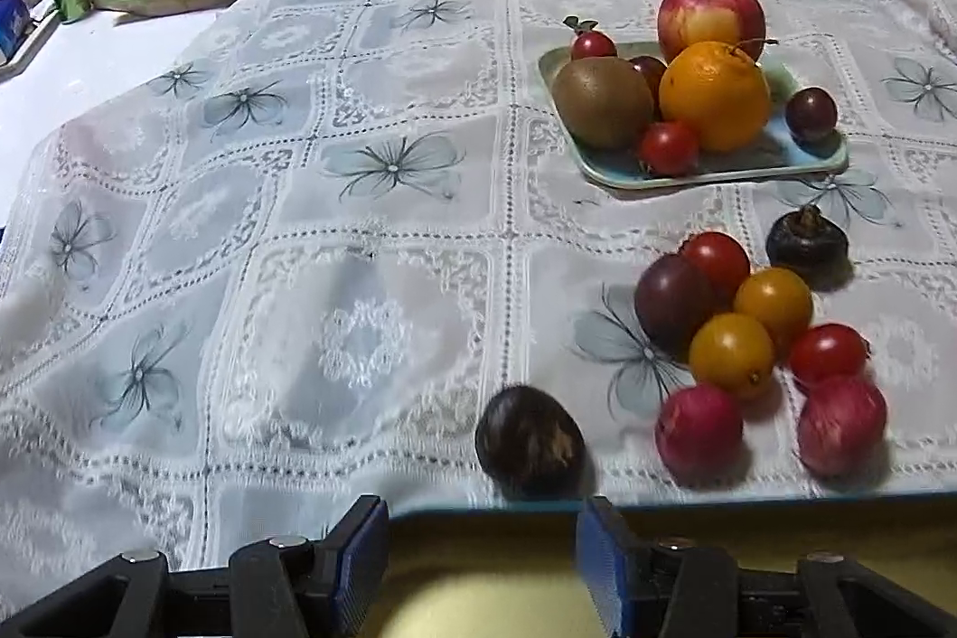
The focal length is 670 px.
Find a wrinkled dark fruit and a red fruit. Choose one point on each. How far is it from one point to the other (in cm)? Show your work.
Wrinkled dark fruit: at (529, 440), depth ≈ 23.9 cm
Red fruit: at (699, 423), depth ≈ 25.1 cm
Gap in the image plane ≈ 6.7 cm
Depth gap = 25.1 - 23.9 = 1.2 cm
Distance = sqrt(gap in the image plane^2 + depth gap^2) = sqrt(6.7^2 + 1.2^2) = 6.8 cm
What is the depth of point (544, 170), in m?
0.379
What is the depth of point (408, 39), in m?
0.499
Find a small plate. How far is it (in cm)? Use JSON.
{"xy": [775, 154], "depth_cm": 39.4}
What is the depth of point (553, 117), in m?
0.404
